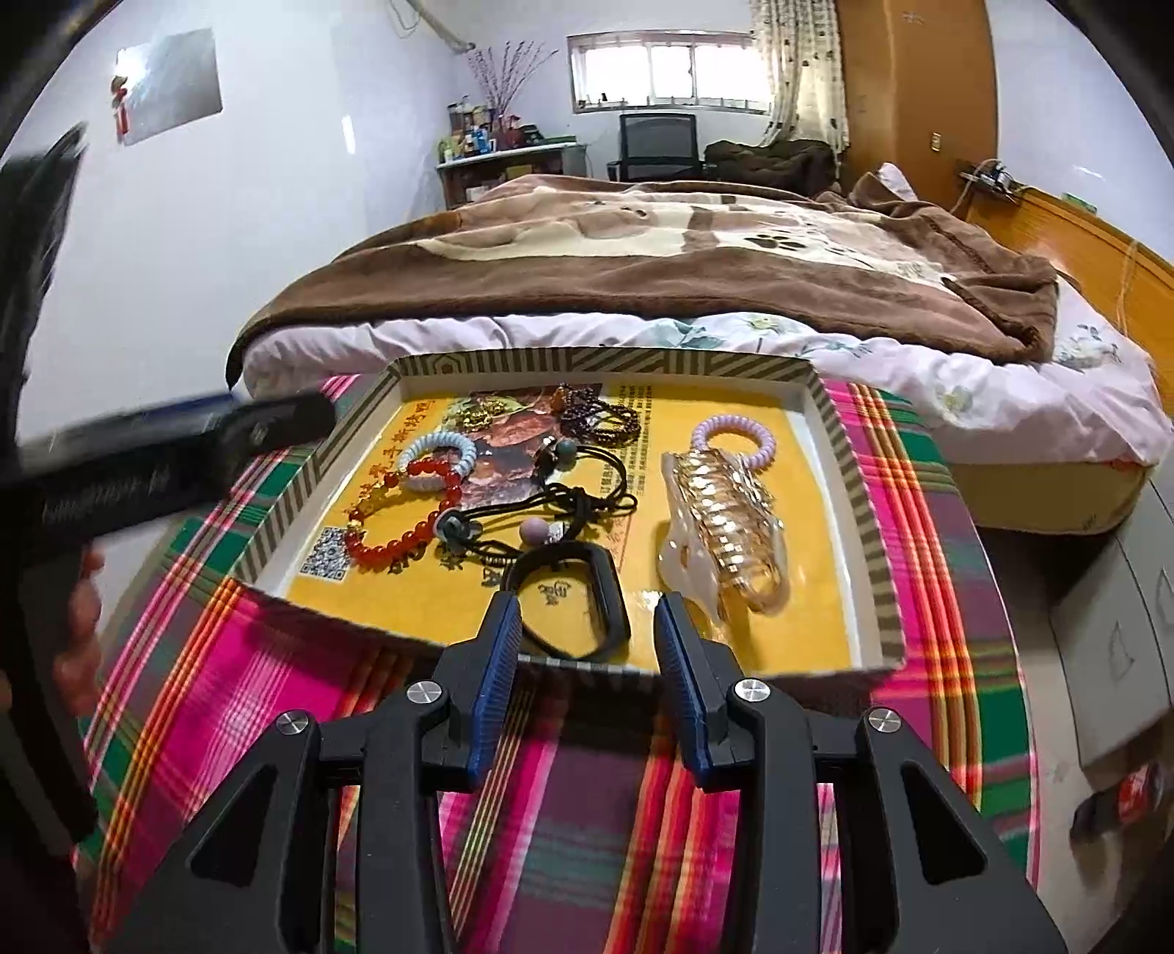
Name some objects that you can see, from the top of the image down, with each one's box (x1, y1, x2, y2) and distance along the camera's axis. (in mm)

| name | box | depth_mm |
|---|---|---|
| black office chair | [609, 112, 705, 182] | 1914 |
| brown blanket | [227, 175, 1057, 385] | 760 |
| striped cardboard tray | [233, 348, 905, 685] | 224 |
| purple coil hair tie | [691, 415, 776, 472] | 272 |
| light blue hair tie | [395, 431, 477, 492] | 294 |
| black cord bracelet | [436, 445, 638, 567] | 230 |
| gold hair claw clip | [658, 448, 790, 623] | 164 |
| red bead bracelet | [344, 459, 462, 571] | 259 |
| black fitness band | [500, 540, 631, 662] | 188 |

